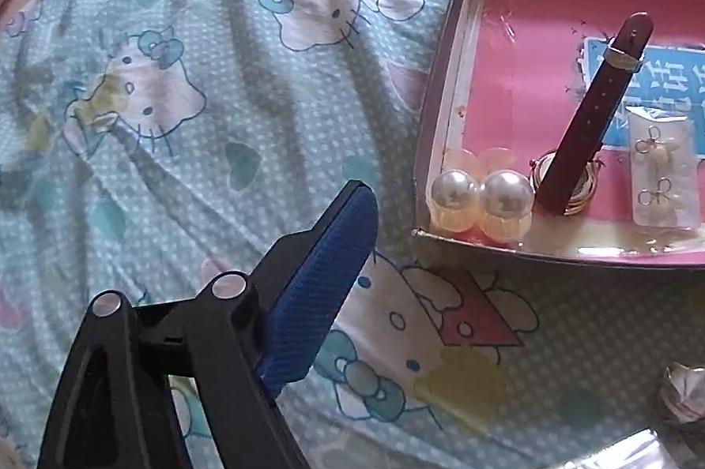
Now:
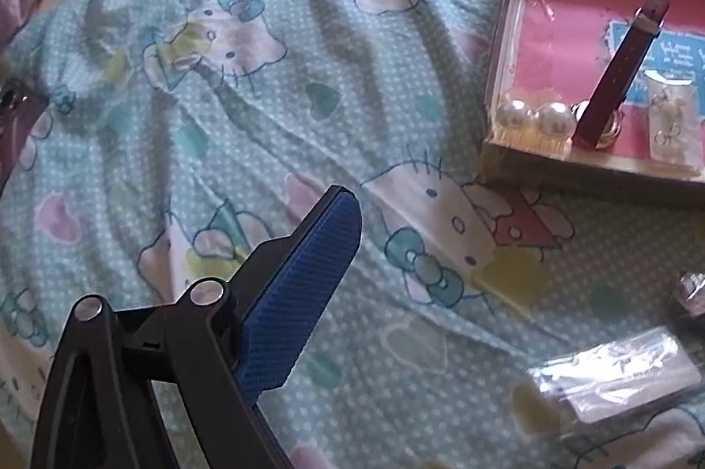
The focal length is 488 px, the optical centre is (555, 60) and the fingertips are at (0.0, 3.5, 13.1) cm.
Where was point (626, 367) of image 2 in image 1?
out of view
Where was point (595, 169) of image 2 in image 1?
[559, 260]
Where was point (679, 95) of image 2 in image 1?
[669, 136]
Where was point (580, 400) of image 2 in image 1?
out of view
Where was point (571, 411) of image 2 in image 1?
out of view
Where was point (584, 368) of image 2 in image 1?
out of view
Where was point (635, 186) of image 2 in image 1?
[612, 271]
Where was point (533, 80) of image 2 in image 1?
[489, 126]
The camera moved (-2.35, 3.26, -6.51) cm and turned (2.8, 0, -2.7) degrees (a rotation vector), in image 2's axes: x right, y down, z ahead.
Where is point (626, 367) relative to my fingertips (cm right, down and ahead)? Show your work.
In image 1: out of view, so can't triangulate
Estimated depth ≈ 19.0 cm
Right of the camera ≈ 3.3 cm
Down from the camera ≈ 14.1 cm
Offset = (right, down, depth) - fingertips = (3.3, 14.1, 19.0) - (0.0, 3.5, 13.1) = (3.3, 10.6, 5.9) cm
Would closing now pinch that exact spot? no
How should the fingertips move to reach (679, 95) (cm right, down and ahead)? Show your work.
In image 1: (669, 136)
Lens distortion: small
Without the rotation = (669, 136) rotated by (-2.8, 0, 2.7) degrees = (666, 166)
Disparity in y = 166 - 95 = 71 px
Pixels from centre = 166 - 60 = 106 px
Depth = (focal length × move down - pixels from centre × move ahead) / disparity = (488 × 3.26 - 106 × (-6.51)) / 71 = (1590.88 - (-690.06)) / 71 = 2280.94 / 71 = 32.1 cm
Right of the camera ≈ 8.4 cm
Down from the camera ≈ 2.3 cm
Offset = (right, down, depth) - fingertips = (8.4, 2.3, 32.1) - (0.0, 3.5, 13.1) = (8.4, -1.2, 19.0) cm
Would closing now pinch that exact spot? no
